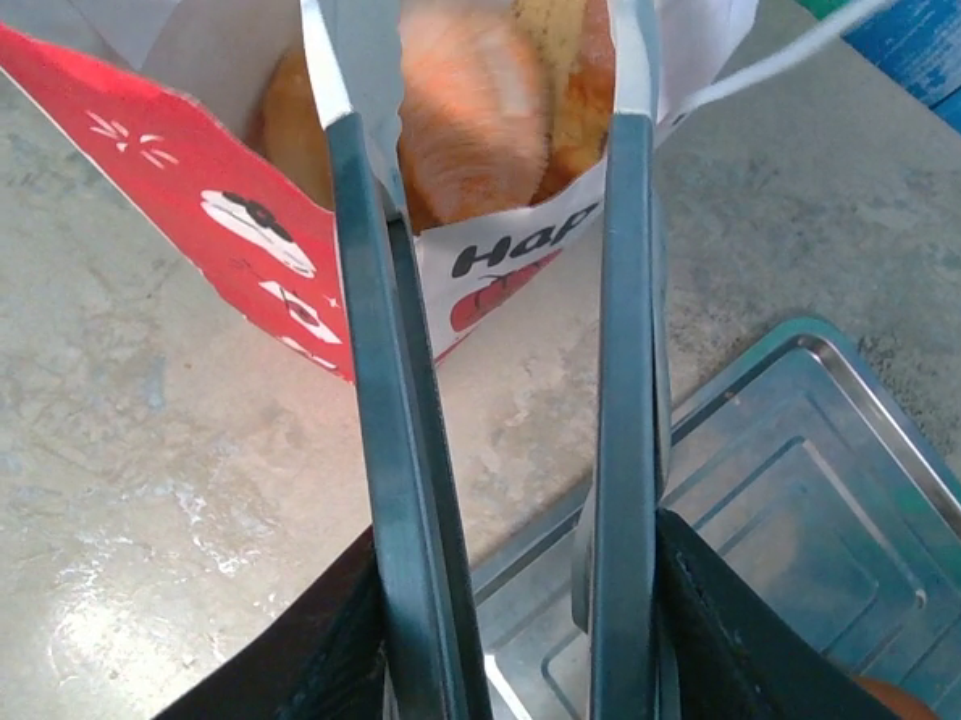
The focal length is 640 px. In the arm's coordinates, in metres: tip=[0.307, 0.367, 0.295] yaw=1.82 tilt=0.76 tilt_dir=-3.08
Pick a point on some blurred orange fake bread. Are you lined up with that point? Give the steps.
Blurred orange fake bread: at (477, 107)
Spot straight below the gripper: (444, 510)
Error right in the picture ≈ 0.002 m
Error up in the picture ≈ 0.165 m
Picture right, in the arm's axes = (cos(yaw), sin(yaw)) = (cos(1.82), sin(1.82)) = (-0.247, 0.969)
Picture up, in the arm's axes = (-sin(yaw), cos(yaw)) = (-0.969, -0.247)
Move = error right × picture right + error up × picture up = 0.002 × (-0.247, 0.969) + 0.165 × (-0.969, -0.247) = (-0.160, -0.039) m
New position = tip + move = (0.307, 0.367) + (-0.160, -0.039) = (0.147, 0.328) m
Length of the move = √((-0.160)² + (-0.039)²) = 0.165 m
Lined up (within 0.02 m)? 0.165 ≥ 0.02, so no
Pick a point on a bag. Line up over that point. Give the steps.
Bag: at (162, 155)
Spot straight below the gripper: (444, 510)
Error right in the picture ≈ -0.084 m
Error up in the picture ≈ 0.089 m
Picture right, in the arm's axes = (cos(yaw), sin(yaw)) = (cos(1.82), sin(1.82)) = (-0.247, 0.969)
Picture up, in the arm's axes = (-sin(yaw), cos(yaw)) = (-0.969, -0.247)
Move = error right × picture right + error up × picture up = -0.084 × (-0.247, 0.969) + 0.089 × (-0.969, -0.247) = (-0.065, -0.103) m
New position = tip + move = (0.307, 0.367) + (-0.065, -0.103) = (0.242, 0.264) m
Length of the move = √((-0.065)² + (-0.103)²) = 0.122 m
Already lined up (within 0.02 m)? 0.122 ≥ 0.02, so no
